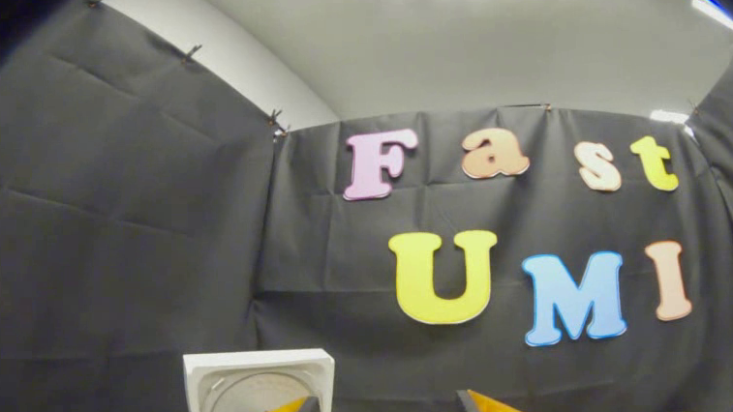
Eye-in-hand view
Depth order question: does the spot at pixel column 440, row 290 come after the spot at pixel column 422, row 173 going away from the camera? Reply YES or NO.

NO

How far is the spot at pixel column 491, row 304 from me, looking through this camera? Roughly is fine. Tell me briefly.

The camera is 33 in from the spot at pixel column 491, row 304.

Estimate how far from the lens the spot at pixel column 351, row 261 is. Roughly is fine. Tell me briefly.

About 42 in.

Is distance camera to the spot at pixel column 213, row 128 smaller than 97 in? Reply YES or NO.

YES

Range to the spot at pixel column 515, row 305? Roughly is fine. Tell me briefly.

32 in, roughly.

